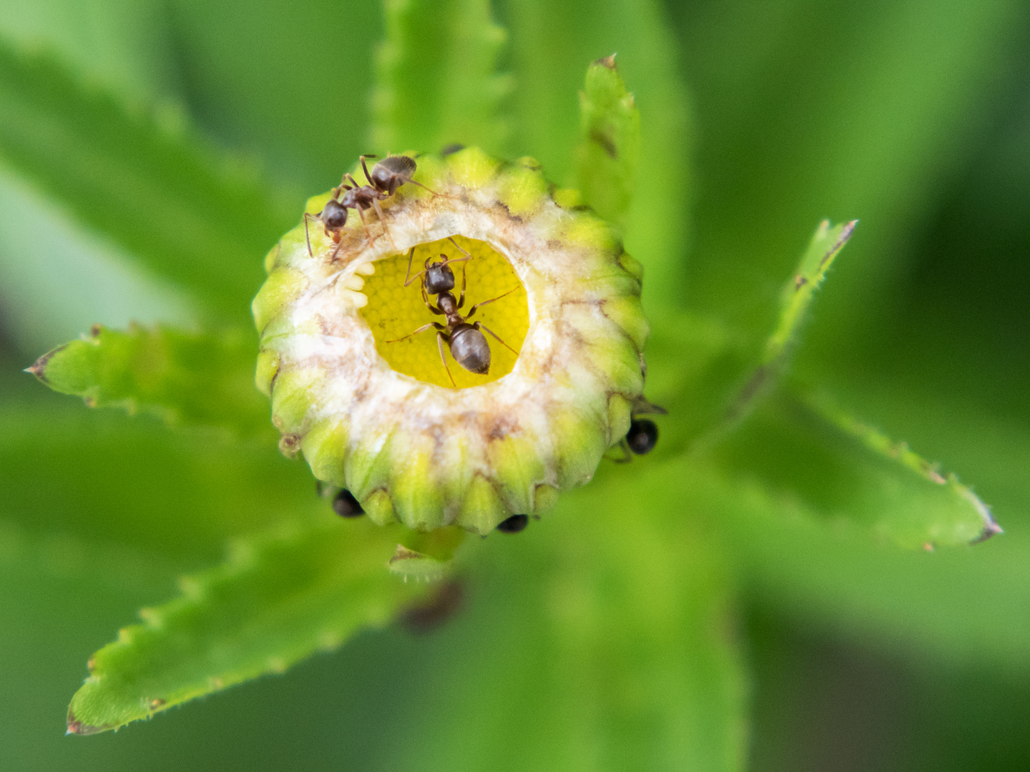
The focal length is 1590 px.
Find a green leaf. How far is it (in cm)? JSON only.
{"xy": [244, 621], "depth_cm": 6.0}
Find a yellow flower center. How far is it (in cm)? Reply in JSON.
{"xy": [414, 312], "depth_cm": 5.3}
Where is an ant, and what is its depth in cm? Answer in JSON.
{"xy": [456, 323], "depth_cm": 5.3}
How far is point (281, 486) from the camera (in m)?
0.079
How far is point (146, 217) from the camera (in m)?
0.070
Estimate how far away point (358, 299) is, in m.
0.052
